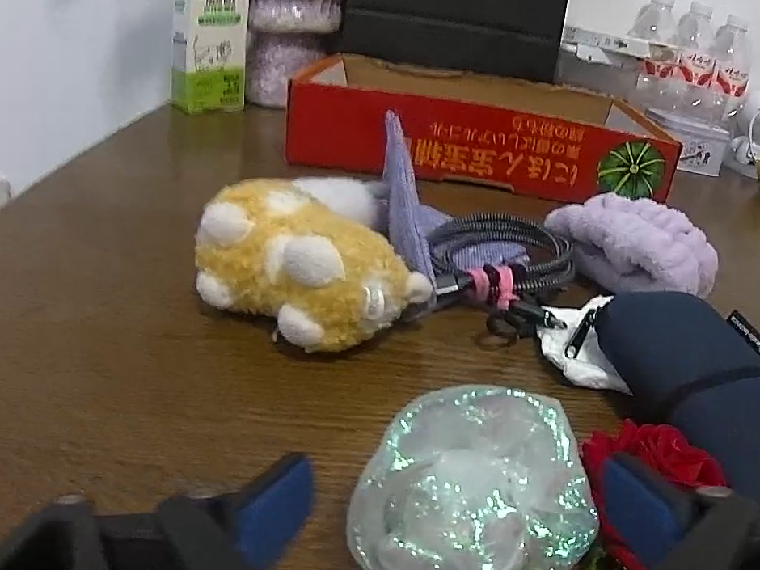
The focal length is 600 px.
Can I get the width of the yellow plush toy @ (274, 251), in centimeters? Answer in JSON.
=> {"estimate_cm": 5.5}
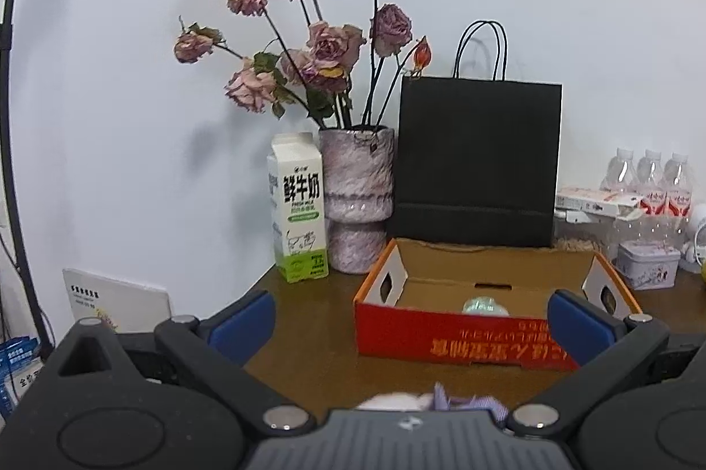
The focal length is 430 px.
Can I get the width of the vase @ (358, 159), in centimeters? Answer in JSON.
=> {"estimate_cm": 10.9}
